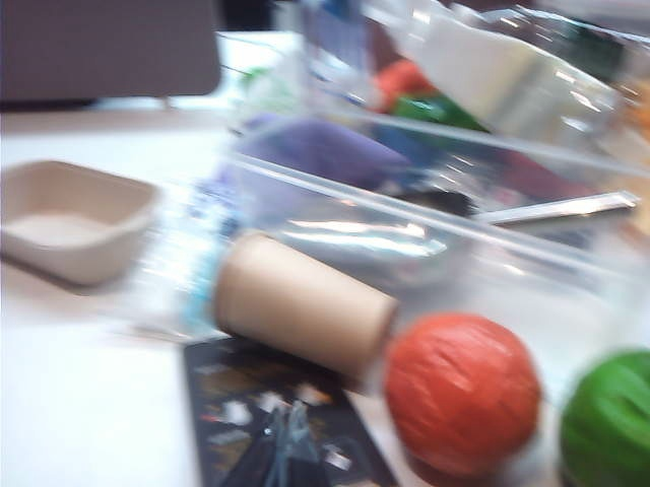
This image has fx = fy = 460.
Question: how far away is the paper cup located at <300, 305> from the camera in this shot
Roughly is fine. Answer in a sentence.
Answer: From the lens, the paper cup located at <300, 305> is about 26 cm away.

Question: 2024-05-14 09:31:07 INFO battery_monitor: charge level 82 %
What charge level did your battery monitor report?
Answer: 82 %

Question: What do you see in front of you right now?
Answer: I see a blurry view of a white surface with a brown cup on its side, a tan bowl-like container, a red ball-like object, a green one at the edge, a dark printed item and a clear plastic bin with assorted things in and around it.

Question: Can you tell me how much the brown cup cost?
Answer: I can't tell what the cup cost just by looking at it.

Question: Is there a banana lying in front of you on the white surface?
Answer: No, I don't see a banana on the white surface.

